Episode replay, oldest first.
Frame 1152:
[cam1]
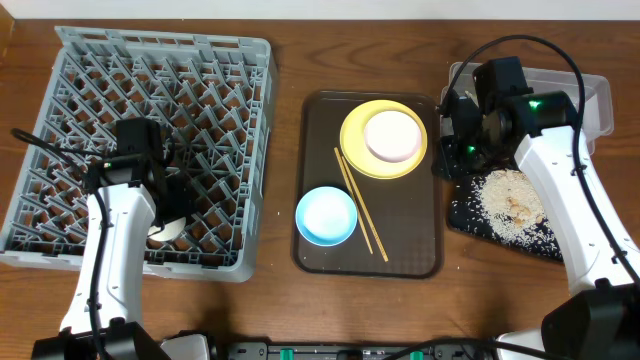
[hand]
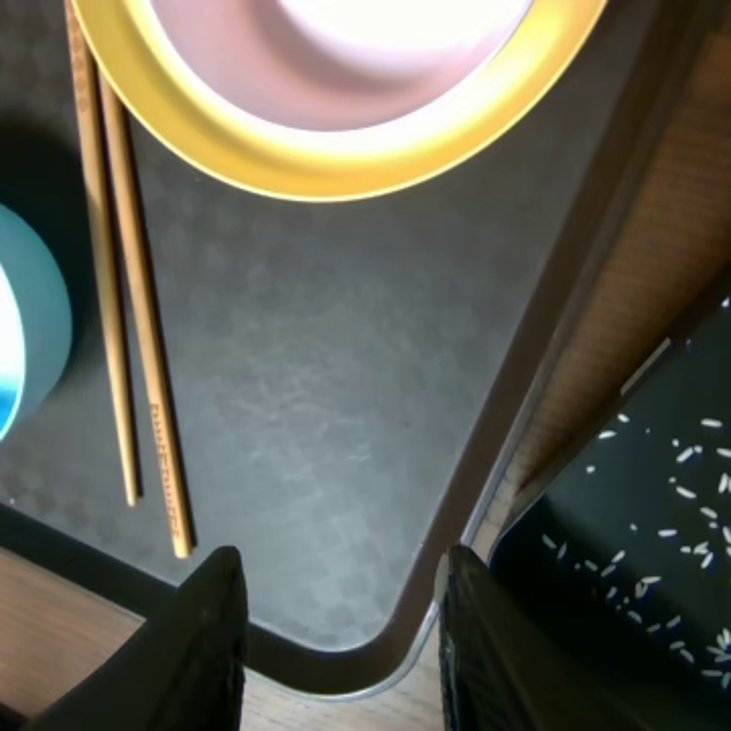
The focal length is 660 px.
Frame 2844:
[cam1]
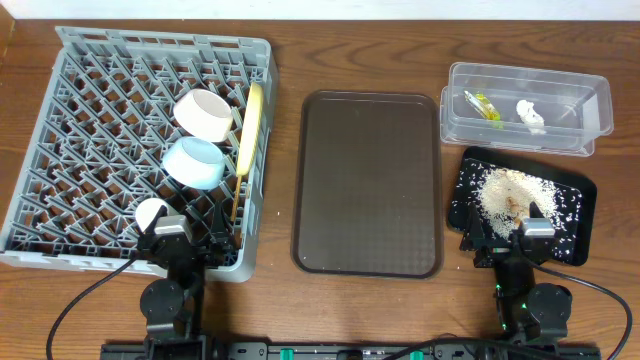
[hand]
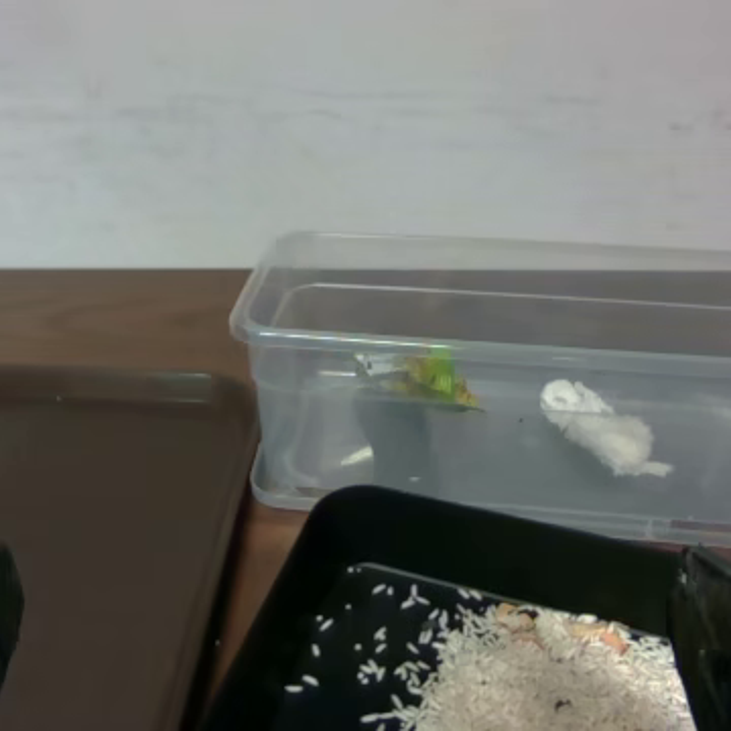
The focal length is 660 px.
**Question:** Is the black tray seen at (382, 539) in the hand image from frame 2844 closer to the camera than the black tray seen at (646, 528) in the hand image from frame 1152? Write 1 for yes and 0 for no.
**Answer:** 0

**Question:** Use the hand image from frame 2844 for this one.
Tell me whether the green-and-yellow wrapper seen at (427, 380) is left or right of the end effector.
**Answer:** right

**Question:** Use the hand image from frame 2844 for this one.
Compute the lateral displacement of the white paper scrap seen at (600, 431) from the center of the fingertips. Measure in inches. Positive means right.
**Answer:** 4.8

